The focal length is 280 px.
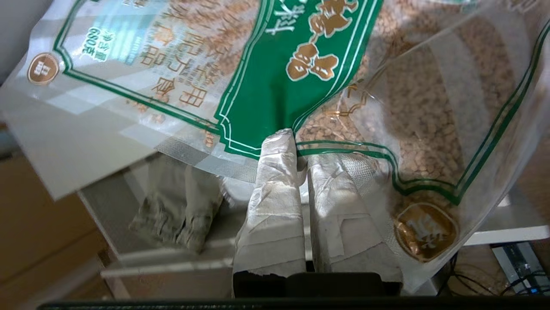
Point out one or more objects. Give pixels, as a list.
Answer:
- clear packet [267, 77]

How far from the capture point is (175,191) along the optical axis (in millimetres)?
815
